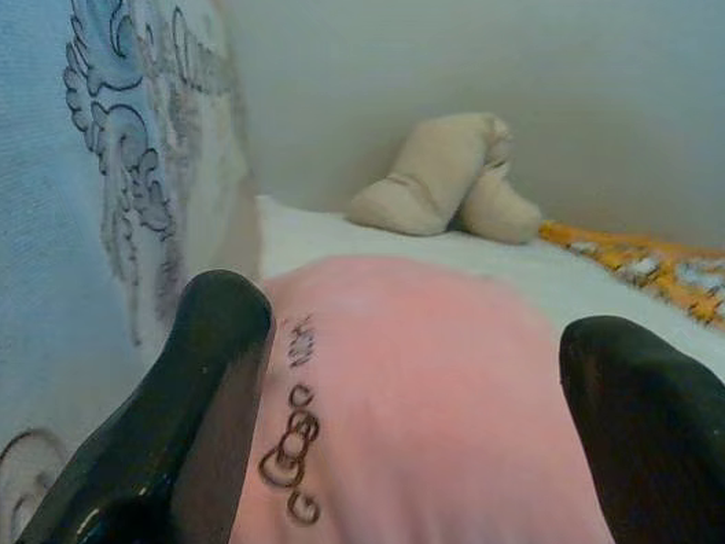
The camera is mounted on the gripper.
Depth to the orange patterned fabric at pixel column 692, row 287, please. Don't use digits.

one hundred eighteen centimetres

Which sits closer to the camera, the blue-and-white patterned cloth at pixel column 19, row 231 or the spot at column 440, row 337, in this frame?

the blue-and-white patterned cloth at pixel column 19, row 231

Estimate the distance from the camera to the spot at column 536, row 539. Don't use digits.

twenty centimetres

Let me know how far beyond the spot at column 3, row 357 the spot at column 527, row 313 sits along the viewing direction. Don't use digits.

twenty-six centimetres

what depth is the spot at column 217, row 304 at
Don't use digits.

nine centimetres

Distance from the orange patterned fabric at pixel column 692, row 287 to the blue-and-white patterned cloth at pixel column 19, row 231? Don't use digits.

one hundred thirty-one centimetres

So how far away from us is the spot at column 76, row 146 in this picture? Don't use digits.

seventeen centimetres

